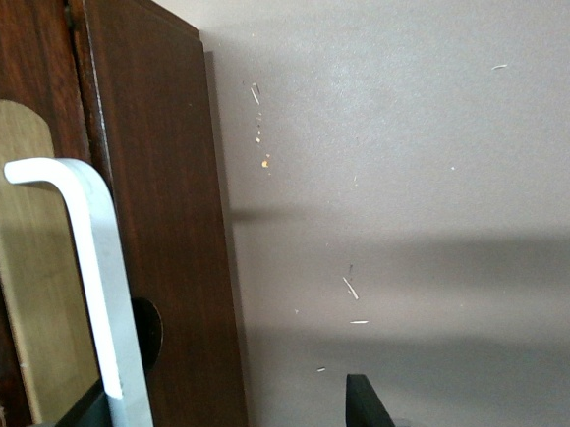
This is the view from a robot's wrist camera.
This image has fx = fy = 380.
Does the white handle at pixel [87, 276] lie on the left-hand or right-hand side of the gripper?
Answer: Left
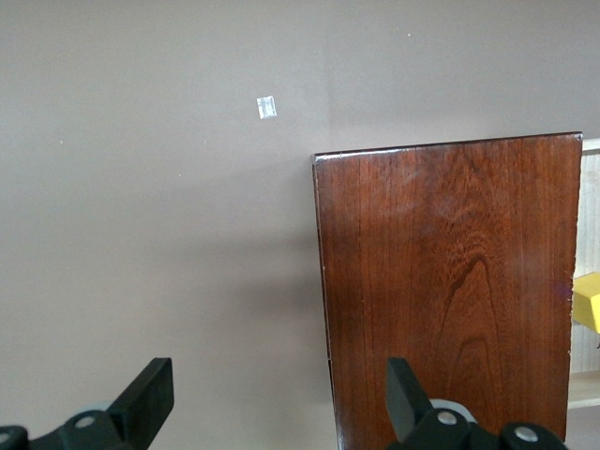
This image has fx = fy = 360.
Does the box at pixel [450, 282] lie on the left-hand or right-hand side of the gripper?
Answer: Right
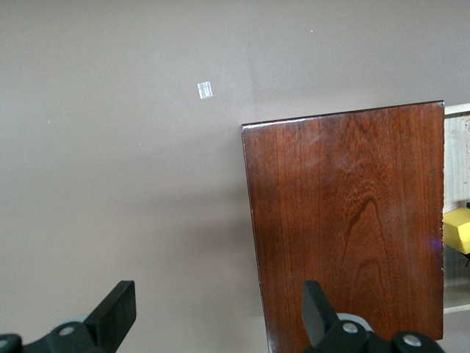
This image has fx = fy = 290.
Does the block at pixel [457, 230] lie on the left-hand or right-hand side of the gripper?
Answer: Right
